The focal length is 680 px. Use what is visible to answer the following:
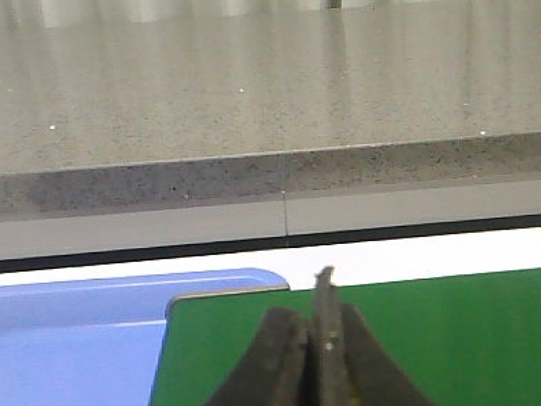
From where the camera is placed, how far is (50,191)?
58.8 centimetres

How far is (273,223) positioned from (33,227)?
20.7 centimetres

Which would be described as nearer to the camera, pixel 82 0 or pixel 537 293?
pixel 537 293

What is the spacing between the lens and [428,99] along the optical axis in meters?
0.680

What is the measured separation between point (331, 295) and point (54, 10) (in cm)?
113.3

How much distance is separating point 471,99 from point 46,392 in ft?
1.522

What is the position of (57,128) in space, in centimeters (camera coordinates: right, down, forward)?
(-20.7, -7.3, 67.8)

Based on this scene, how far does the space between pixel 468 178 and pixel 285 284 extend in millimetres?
235

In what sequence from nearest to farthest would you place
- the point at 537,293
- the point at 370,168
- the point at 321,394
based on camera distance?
the point at 321,394 < the point at 537,293 < the point at 370,168

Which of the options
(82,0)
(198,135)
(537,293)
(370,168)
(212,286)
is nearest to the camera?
(537,293)

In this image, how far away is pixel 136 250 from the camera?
618mm

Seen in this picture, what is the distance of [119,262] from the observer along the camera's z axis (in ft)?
2.036

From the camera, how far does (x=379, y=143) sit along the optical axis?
57.9 centimetres

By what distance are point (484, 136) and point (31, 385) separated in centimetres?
40.3

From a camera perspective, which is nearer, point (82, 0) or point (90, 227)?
point (90, 227)

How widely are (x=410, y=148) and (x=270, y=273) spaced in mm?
171

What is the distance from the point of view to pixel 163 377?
0.373m

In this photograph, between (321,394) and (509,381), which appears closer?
(321,394)

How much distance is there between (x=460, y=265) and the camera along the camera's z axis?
1.833 ft

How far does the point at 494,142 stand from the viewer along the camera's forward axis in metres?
0.576

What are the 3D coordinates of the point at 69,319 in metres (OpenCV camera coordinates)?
(-0.151, 0.088, 0.526)

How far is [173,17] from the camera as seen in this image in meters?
1.149

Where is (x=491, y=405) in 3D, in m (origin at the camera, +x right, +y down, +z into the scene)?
(0.108, 0.098, 0.327)
